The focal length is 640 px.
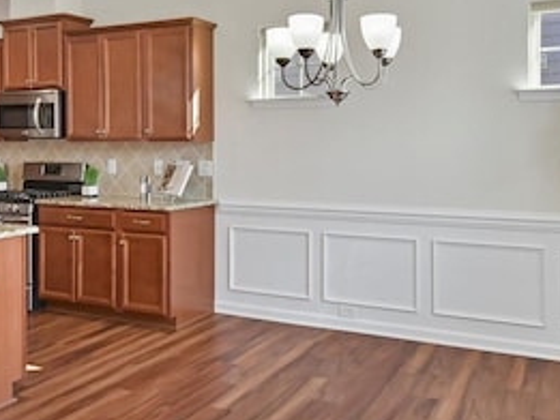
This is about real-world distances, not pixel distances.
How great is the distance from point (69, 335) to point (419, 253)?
96.8 inches

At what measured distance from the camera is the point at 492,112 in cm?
410

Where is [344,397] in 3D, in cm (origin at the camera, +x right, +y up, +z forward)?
(34, -97, 345)

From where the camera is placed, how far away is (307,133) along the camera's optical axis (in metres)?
4.72

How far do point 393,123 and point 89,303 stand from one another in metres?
2.64

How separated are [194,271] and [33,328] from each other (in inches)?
47.3

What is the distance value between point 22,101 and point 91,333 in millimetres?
2206

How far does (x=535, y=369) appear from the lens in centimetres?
386

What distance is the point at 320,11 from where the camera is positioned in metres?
4.62

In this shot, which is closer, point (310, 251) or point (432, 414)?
point (432, 414)

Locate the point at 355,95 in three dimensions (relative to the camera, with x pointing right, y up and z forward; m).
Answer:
(0.53, 0.82, 4.51)

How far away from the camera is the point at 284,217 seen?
4844 mm

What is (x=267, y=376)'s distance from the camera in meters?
3.74

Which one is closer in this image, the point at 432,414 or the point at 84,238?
the point at 432,414

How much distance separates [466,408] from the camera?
3306 millimetres

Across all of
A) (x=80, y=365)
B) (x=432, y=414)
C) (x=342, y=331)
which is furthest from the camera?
(x=342, y=331)

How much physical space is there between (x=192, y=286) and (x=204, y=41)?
6.20ft

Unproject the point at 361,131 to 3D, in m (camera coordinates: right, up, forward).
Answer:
(0.58, 0.56, 4.52)

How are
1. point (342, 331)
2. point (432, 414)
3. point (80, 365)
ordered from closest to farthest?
point (432, 414), point (80, 365), point (342, 331)

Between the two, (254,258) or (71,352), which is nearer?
(71,352)

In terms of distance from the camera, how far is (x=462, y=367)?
3.89 meters

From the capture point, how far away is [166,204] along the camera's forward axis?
478cm

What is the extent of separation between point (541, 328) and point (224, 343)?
2.01 m
